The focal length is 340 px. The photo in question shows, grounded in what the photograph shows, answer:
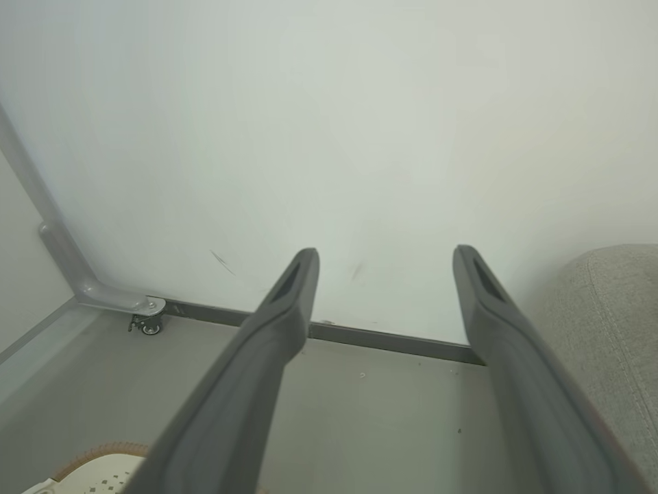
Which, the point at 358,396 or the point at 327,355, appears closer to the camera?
the point at 358,396

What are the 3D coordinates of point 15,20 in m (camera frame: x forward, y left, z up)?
(0.496, 0.444, 0.321)

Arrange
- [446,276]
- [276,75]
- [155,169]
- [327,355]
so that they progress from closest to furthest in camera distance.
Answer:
[276,75]
[446,276]
[155,169]
[327,355]

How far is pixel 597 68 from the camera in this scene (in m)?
0.302

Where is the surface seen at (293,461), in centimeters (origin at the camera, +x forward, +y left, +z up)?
(51.0, 5.2, -31.9)

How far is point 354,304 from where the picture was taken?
1.999ft

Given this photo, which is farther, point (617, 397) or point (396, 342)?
point (396, 342)

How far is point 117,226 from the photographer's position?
27.01 inches

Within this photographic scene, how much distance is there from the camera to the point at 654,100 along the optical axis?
29.8 cm

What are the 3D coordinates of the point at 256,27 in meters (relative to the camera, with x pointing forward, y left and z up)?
(0.397, 0.083, 0.254)

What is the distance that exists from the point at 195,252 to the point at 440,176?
467mm

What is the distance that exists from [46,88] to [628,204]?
83.3 cm

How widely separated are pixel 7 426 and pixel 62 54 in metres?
0.620

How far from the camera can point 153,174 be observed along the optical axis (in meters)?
0.582

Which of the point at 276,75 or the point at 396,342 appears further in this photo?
the point at 396,342

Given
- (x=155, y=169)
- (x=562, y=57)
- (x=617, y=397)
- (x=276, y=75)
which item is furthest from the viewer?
(x=155, y=169)

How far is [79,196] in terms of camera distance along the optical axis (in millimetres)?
670

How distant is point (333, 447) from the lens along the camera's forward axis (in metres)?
0.518

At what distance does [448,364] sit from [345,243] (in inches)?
11.86

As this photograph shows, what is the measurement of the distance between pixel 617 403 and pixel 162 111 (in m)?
0.614

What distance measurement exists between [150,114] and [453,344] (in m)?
0.609

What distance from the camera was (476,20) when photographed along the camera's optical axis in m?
0.319

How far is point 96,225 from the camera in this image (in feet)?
2.306
